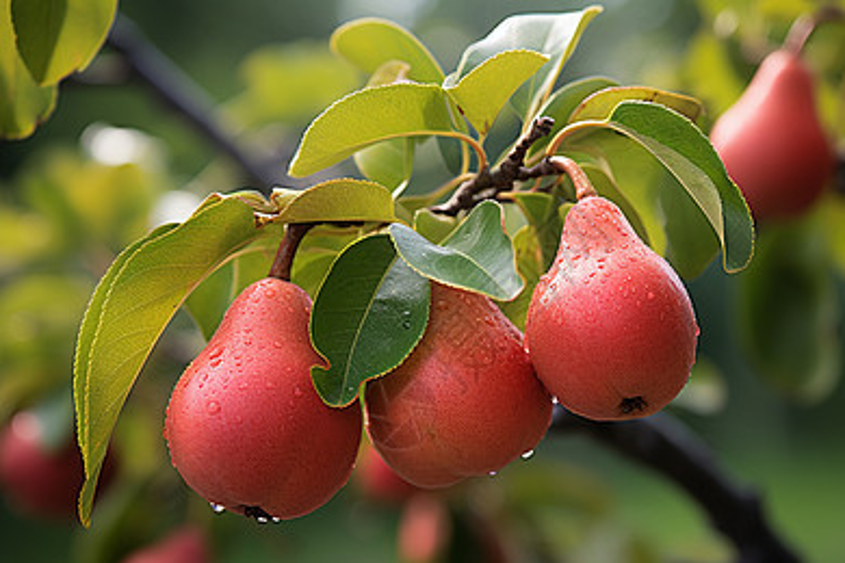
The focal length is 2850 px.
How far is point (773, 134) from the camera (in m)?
1.073
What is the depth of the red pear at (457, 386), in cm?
81.9
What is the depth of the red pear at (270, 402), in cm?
80.9
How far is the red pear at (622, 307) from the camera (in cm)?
80.5
